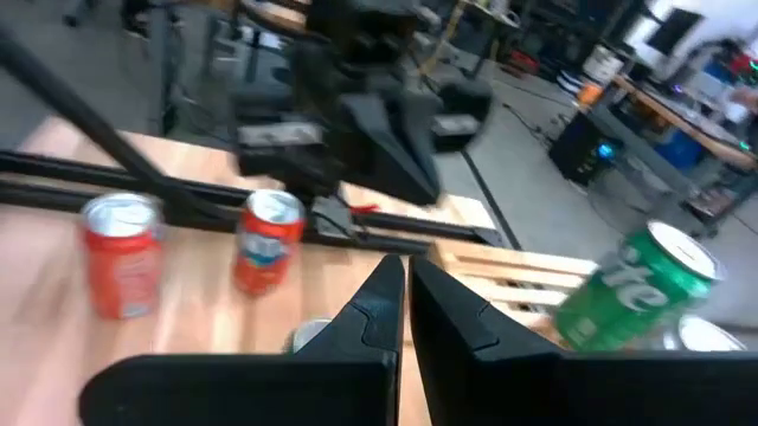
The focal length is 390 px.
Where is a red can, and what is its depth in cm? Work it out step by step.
Position in the image: (272, 223)
Edge pixels: (238, 235), (292, 249)
Apparent size = √((292 − 238)² + (249 − 235)²) = 56 px
Real size ≈ 5.9 cm
Depth = focal length × real size / apparent size = 390 × 5.9 / 56 = 41.1 cm
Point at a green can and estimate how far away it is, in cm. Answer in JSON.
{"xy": [656, 276], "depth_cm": 27.3}
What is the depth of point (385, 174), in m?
0.223
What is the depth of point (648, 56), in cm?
333.5
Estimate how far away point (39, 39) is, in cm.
211.4
